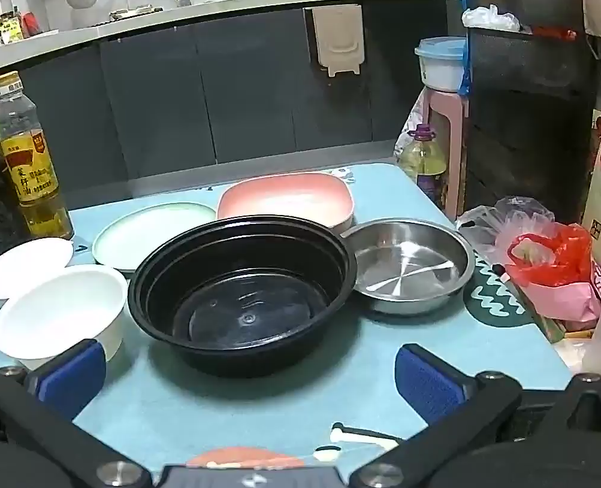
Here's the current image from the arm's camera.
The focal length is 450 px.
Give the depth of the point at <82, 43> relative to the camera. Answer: 1.329 metres
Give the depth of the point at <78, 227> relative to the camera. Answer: 0.527 metres
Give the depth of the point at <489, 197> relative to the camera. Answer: 1.210 metres
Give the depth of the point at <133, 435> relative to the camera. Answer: 0.257 metres
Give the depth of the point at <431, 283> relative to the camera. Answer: 0.372 metres
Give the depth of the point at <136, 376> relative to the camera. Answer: 0.305 metres
